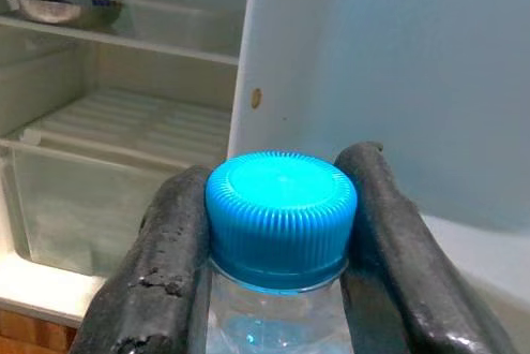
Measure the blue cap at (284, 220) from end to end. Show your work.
Physical size: about 2.6 cm
Edges: (210, 220), (352, 220)
Size in the image = 352 - 210 = 142 px
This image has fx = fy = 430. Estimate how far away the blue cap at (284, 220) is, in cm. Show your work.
Depth = focal length * physical size / size in the image = 430 * 2.6 / 142 = 7.9 cm
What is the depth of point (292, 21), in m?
0.302
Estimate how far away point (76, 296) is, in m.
0.703
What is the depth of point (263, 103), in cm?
32.5
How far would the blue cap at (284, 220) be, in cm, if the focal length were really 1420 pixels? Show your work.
Depth = focal length * physical size / size in the image = 1420 * 2.6 / 142 = 26.0 cm
